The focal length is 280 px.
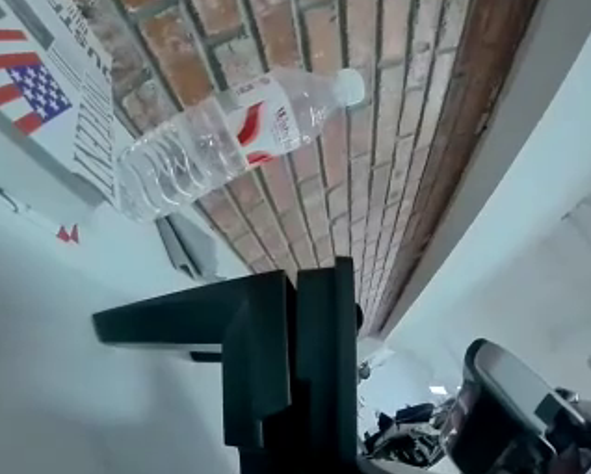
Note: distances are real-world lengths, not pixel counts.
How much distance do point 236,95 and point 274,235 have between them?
475 millimetres

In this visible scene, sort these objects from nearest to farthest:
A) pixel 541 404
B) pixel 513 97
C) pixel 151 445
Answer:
pixel 151 445, pixel 541 404, pixel 513 97

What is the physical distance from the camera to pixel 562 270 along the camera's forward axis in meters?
1.422

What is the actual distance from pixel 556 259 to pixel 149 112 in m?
2.212

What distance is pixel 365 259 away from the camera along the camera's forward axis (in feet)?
3.470

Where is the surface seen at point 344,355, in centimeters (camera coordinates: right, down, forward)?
(1.7, 4.1, 9.0)

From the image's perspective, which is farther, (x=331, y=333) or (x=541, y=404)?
(x=541, y=404)

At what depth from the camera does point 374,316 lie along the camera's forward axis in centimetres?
210.9

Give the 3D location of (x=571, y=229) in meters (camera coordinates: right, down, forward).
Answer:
(1.711, -0.179, 1.349)

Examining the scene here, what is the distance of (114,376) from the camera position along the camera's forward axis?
107mm

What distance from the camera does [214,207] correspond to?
529 millimetres

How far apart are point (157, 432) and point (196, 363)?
0.263 feet

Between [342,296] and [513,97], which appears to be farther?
[513,97]

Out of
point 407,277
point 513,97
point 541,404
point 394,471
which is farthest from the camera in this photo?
point 407,277

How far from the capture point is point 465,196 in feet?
2.642

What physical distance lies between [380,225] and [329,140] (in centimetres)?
44.3

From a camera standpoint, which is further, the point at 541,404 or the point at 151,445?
the point at 541,404

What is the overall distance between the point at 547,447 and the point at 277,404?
0.200 metres

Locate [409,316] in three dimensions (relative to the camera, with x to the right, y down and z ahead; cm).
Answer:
(85.0, 56.4, 191.4)

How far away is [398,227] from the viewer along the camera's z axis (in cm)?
96.3

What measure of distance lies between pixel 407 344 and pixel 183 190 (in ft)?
11.028

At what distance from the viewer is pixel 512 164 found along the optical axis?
1.917 feet

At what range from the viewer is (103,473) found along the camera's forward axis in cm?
6.7
